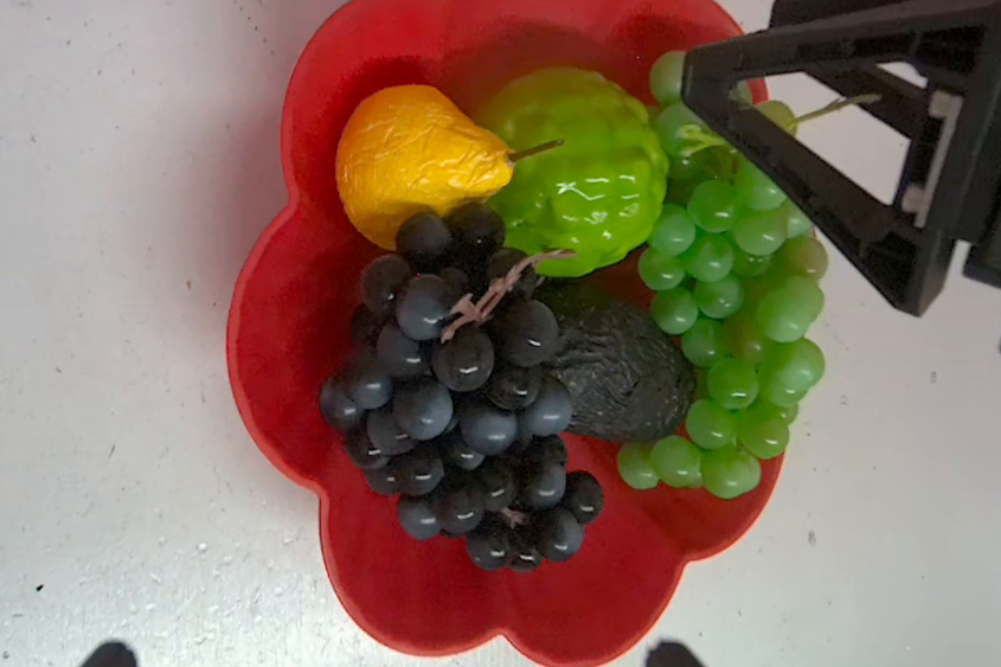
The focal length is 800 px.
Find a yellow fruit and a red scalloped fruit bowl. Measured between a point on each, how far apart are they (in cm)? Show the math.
Yellow fruit: at (418, 158), depth ~ 25.5 cm
Red scalloped fruit bowl: at (544, 0), depth ~ 30.4 cm
Gap across the image ~ 7.9 cm
Depth gap = 30.4 - 25.5 = 4.9 cm
Distance = sqrt(gap across the image**2 + depth gap**2) = sqrt(7.9**2 + 4.9**2) = 9.3 cm
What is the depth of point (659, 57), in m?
0.296
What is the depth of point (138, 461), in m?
0.277
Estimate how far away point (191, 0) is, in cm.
28.2
